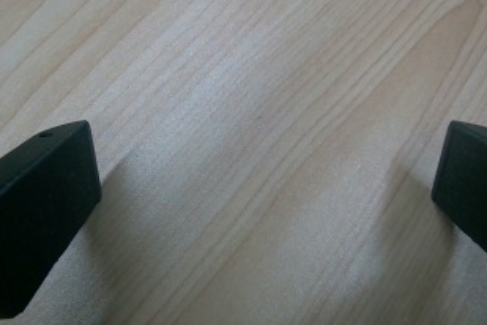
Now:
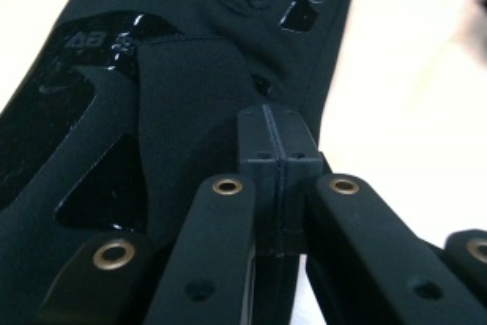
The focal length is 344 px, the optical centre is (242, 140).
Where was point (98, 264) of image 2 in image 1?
on the gripper
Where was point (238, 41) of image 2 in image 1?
out of view
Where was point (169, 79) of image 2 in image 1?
out of view
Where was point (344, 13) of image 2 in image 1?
out of view
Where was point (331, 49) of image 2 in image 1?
out of view
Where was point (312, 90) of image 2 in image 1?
out of view
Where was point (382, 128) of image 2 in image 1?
out of view
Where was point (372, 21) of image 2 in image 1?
out of view
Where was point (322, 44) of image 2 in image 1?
out of view
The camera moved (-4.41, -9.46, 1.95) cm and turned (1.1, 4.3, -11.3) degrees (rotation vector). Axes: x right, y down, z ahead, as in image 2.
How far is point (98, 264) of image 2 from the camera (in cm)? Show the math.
Match in image 1: it moves with the camera, so can't triangulate
Depth by eye ≈ 5.7 cm
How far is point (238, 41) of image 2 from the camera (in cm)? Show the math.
Match in image 1: out of view, so can't triangulate
Depth by eye ≈ 12.0 cm
